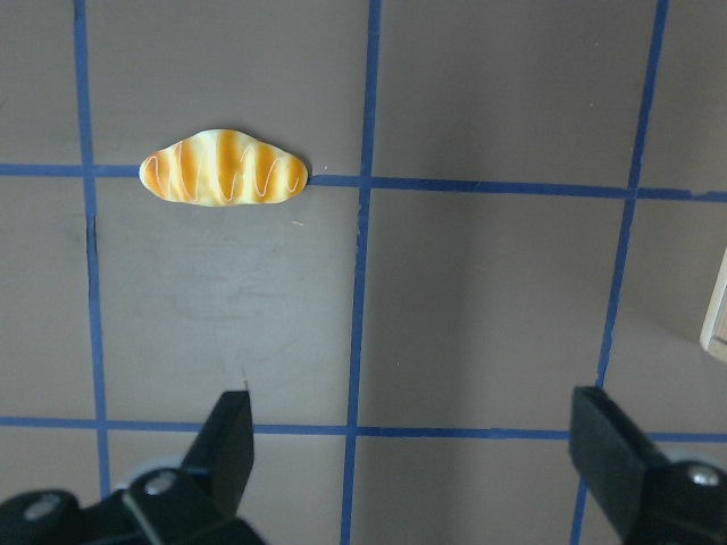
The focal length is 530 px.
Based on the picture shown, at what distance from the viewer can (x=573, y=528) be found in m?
0.55

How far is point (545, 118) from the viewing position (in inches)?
17.95

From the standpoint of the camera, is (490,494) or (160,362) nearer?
(160,362)

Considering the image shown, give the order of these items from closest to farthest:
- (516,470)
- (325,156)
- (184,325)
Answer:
(325,156) → (184,325) → (516,470)

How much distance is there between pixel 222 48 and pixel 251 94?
0.04 metres

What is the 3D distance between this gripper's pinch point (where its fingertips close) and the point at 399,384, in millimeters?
357

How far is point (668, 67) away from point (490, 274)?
229 mm

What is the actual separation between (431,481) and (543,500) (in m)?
0.12

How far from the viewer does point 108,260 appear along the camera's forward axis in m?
0.47

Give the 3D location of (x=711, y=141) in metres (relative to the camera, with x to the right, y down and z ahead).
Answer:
(0.297, -0.113, 0.464)

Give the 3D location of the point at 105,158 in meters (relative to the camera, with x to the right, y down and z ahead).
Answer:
(-0.228, -0.096, 0.453)

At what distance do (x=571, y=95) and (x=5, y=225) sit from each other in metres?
0.50

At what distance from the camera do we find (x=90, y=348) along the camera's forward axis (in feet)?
1.61

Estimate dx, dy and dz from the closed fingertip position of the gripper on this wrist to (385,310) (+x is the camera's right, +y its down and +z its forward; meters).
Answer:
(0.000, -0.002, 0.332)

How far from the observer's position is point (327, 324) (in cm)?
49.3

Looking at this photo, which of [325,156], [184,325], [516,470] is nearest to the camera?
[325,156]

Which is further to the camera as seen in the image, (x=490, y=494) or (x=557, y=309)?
(x=490, y=494)

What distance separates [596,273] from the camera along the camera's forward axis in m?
0.49

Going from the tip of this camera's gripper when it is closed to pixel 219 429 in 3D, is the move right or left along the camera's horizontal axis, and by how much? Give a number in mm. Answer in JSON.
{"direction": "left", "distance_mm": 46}

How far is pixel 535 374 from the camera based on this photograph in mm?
511

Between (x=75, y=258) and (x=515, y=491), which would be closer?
(x=75, y=258)

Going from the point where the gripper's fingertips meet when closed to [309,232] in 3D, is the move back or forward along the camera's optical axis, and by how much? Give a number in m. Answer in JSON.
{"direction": "forward", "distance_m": 0.313}

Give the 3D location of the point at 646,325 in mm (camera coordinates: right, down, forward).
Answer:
(259, 52, 503)

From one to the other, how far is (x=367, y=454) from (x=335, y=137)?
0.30 meters

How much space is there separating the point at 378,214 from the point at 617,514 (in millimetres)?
372

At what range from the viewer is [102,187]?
1.503 ft

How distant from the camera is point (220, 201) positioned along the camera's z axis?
0.44 metres
